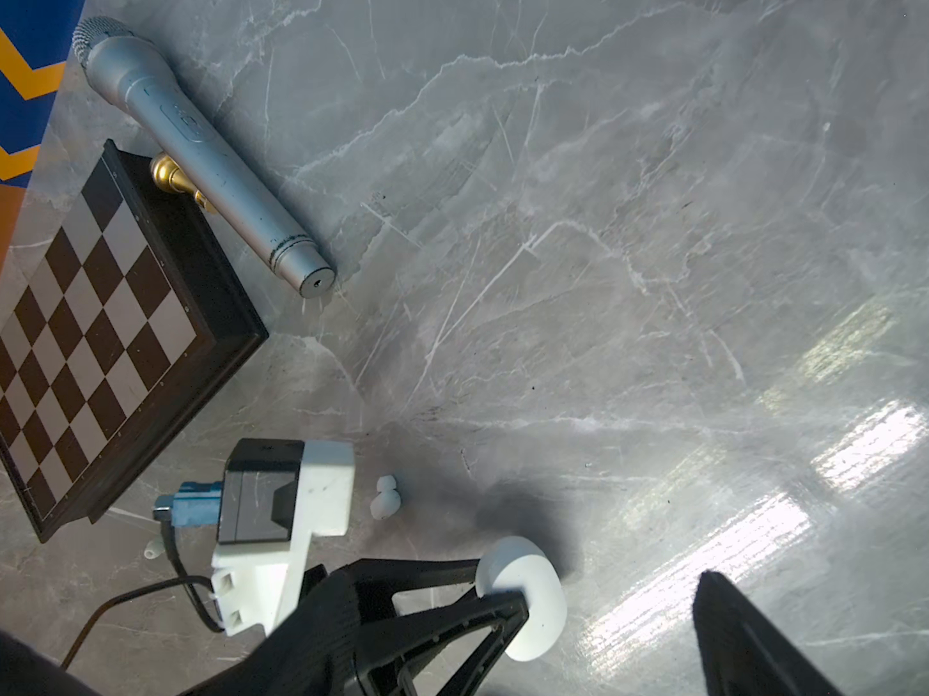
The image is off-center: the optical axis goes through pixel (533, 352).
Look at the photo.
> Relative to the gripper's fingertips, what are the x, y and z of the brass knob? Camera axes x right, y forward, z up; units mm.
(-246, 205, 161)
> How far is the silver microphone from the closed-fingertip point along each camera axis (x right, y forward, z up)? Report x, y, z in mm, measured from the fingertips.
(-256, 184, 220)
